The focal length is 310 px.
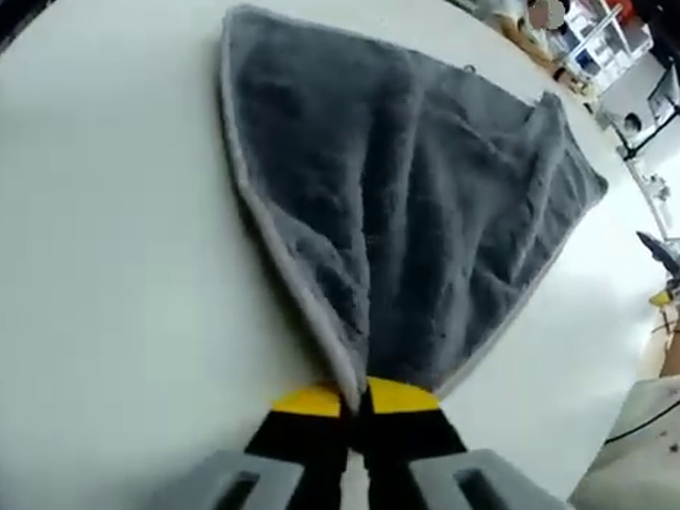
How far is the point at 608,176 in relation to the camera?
1.878ft

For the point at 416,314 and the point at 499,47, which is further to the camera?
the point at 499,47

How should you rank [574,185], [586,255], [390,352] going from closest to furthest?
[390,352]
[586,255]
[574,185]

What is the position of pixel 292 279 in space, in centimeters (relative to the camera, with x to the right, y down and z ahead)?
(-1.8, 1.0, 11.7)

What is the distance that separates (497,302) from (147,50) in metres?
0.318

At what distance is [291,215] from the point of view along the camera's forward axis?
14.1 cm

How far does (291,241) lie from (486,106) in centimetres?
31.1

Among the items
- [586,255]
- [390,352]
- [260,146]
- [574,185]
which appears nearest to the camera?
[390,352]

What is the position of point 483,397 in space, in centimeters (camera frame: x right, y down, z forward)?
(8.1, 8.4, 15.0)

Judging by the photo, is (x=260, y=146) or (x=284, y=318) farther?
(x=260, y=146)

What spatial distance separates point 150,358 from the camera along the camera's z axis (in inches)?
4.03

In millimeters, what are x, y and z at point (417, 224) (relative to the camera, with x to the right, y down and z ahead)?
(43, -17, 167)

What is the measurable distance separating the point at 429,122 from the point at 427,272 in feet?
0.451

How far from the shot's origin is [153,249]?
0.397 ft

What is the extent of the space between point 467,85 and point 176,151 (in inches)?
12.98

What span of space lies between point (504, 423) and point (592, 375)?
0.481 ft

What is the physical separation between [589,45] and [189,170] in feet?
14.620

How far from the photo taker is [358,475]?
110 millimetres

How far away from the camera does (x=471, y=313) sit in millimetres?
157

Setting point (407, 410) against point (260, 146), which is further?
point (260, 146)

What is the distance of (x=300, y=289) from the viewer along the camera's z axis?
11.5 cm

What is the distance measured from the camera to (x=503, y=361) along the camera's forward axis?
0.167 meters

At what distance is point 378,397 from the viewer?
3.59 inches
